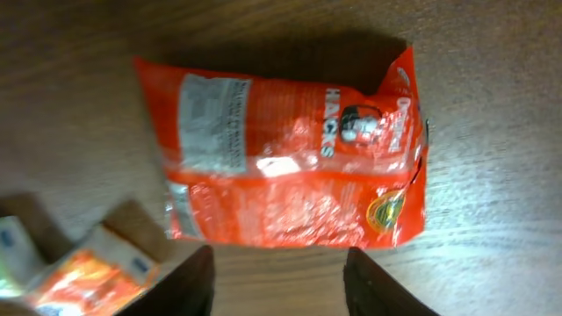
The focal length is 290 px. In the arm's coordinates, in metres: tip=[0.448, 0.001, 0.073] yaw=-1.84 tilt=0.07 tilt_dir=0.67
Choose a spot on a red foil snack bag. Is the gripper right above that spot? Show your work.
Red foil snack bag: pixel (293, 156)
Going straight down, the gripper lands at: (283, 192)
Offset right in the image ≈ 0.004 m
Offset up in the image ≈ 0.020 m
Image right, in the arm's axes = (cos(yaw), sin(yaw)) = (cos(-1.84), sin(-1.84)) = (-0.266, -0.964)
Image up, in the arm's axes = (-sin(yaw), cos(yaw)) = (0.964, -0.266)
Move = offset right × image right + offset up × image up = 0.004 × (-0.266, -0.964) + 0.020 × (0.964, -0.266) = (0.018, -0.009) m
Goal = tip + move = (0.448, 0.001) + (0.018, -0.009) = (0.466, -0.008) m
Length of the move = √(0.018² + (-0.009)²) = 0.02012 m
Lined up (within 0.02 m)? 0.02012 ≥ 0.02, so no
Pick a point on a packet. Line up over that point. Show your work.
Packet: pixel (104, 275)
Going straight down, the gripper lands at: (283, 192)
Offset right in the image ≈ -0.116 m
Offset up in the image ≈ -0.072 m
Image right, in the arm's axes = (cos(yaw), sin(yaw)) = (cos(-1.84), sin(-1.84)) = (-0.266, -0.964)
Image up, in the arm's axes = (-sin(yaw), cos(yaw)) = (0.964, -0.266)
Move = offset right × image right + offset up × image up = -0.116 × (-0.266, -0.964) + (-0.072) × (0.964, -0.266) = (-0.039, 0.131) m
Goal = tip + move = (0.448, 0.001) + (-0.039, 0.131) = (0.409, 0.132) m
Length of the move = √((-0.039)² + 0.131²) = 0.137 m
Lined up already (within 0.02 m)? 0.137 ≥ 0.02, so no
